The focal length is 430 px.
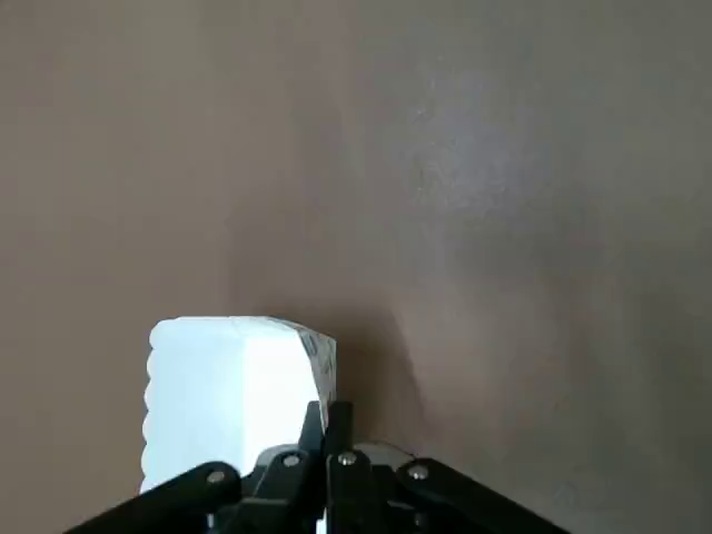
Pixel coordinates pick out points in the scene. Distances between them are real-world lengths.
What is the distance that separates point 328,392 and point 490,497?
2.83 inches

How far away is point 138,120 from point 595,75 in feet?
0.73

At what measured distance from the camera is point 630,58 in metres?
0.14

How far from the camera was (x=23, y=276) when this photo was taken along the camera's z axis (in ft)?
0.95

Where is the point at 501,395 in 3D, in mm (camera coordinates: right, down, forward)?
(57, 50, 170)

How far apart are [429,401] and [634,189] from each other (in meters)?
0.11

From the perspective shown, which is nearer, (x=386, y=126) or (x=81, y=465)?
(x=386, y=126)

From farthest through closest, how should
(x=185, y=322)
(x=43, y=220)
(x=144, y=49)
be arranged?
(x=43, y=220)
(x=144, y=49)
(x=185, y=322)

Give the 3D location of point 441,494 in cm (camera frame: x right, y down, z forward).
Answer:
(1.8, 4.9, 9.4)

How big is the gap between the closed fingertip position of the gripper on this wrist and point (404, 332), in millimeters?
49

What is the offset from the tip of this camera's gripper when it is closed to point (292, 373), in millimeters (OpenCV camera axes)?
(-21, -8, 37)

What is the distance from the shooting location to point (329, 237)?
0.20 metres

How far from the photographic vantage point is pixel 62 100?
0.856ft

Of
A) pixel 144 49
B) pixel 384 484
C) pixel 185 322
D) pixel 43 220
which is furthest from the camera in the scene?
pixel 43 220

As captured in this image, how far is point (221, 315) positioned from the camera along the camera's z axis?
0.22 metres

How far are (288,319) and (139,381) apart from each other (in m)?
0.11

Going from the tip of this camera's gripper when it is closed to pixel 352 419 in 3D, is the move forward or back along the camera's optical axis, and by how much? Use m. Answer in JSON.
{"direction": "back", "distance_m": 0.020}

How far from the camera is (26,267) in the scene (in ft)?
0.95

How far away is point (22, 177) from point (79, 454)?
0.19 m

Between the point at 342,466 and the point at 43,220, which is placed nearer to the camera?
the point at 342,466

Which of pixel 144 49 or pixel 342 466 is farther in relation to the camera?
pixel 144 49

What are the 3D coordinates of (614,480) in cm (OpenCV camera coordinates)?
(9.4, 7.7, 15.6)

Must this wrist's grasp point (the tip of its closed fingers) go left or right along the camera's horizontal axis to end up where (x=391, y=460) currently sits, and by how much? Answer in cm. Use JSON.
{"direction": "right", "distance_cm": 2.2}

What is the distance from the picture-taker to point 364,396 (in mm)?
195

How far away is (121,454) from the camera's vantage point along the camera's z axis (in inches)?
10.42

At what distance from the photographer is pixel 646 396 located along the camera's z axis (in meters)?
0.15

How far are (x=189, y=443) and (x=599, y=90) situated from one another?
8.35 inches
